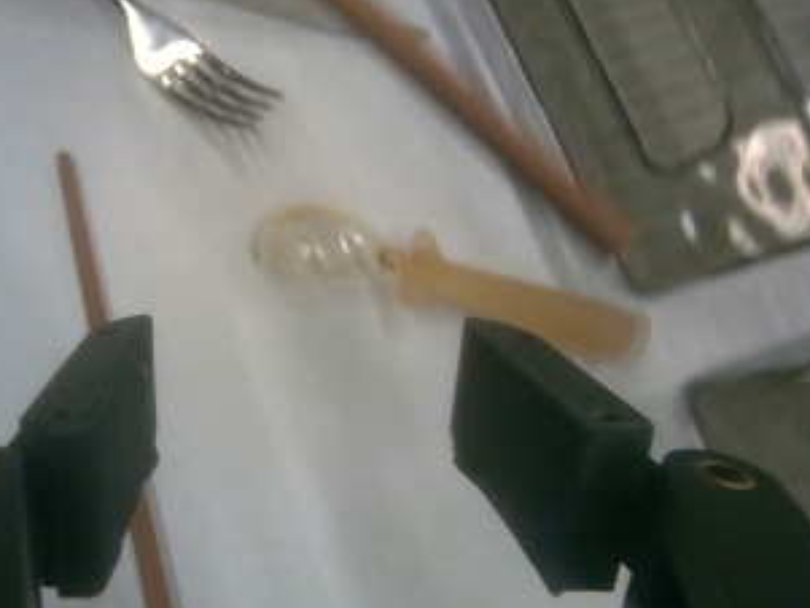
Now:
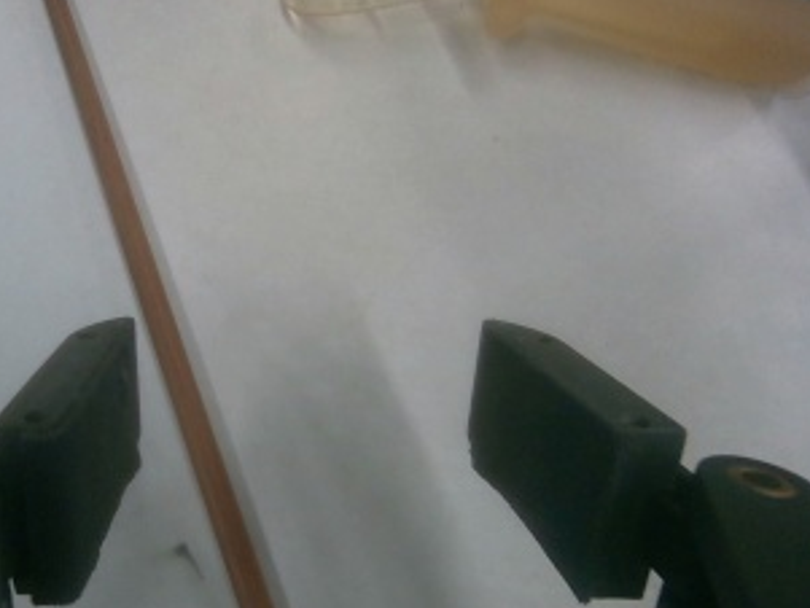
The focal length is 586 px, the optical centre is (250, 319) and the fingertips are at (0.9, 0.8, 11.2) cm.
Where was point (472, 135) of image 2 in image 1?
[386, 369]
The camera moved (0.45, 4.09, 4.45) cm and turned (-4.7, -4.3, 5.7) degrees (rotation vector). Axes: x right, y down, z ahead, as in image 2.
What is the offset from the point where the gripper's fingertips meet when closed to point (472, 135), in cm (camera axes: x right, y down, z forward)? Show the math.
Same point in image 1: (386, 369)
Lens distortion: small
Without the rotation = (386, 369) rotated by (4.7, 4.3, -5.7) degrees = (435, 305)
Disparity in y = 305 - 135 = 170 px
Pixels from centre = 305 - 319 = -14 px
Depth = (focal length * move down - pixels from centre * move ahead) / disparity = (586 * 4.09 - (-14) * 4.45) / 170 = (2396.74 - (-62.3)) / 170 = 2459.04 / 170 = 14.5 cm
Right of the camera = (x - centre x) * depth / focal length = (472 - 250) * 14.5 / 586 = 5.5 cm
Down from the camera = (y - centre y) * depth / focal length = (135 - 319) * 14.5 / 586 = -4.6 cm
Offset = (right, down, depth) - fingertips = (5.5, -4.6, 14.5) - (0.9, 0.8, 11.2) = (4.6, -5.4, 3.3) cm
If I closed now, would that point be between the fingertips? no
